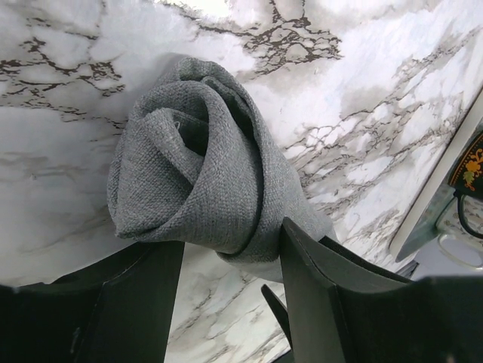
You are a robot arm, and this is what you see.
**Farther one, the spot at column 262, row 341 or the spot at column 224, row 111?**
spot at column 262, row 341

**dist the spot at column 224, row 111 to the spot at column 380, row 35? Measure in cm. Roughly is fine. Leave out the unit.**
14

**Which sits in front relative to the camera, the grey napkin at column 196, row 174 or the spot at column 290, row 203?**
grey napkin at column 196, row 174

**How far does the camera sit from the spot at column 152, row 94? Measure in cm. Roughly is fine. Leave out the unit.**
10

